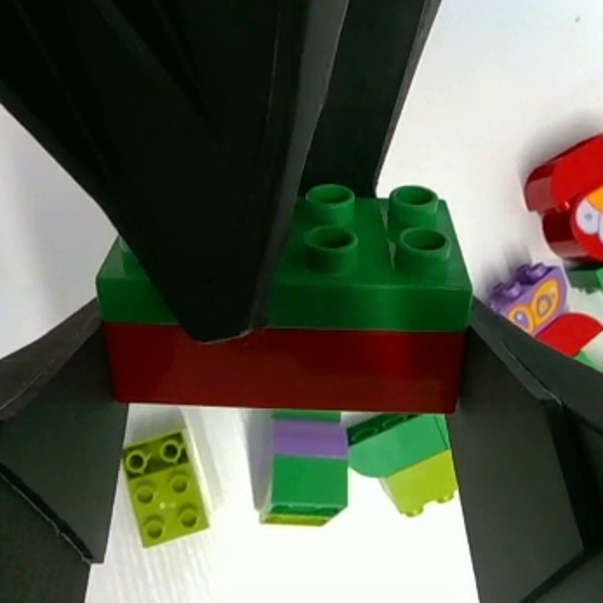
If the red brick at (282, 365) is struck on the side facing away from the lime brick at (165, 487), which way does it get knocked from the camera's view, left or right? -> Left.
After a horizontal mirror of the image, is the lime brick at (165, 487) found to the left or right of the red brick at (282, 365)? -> Right.
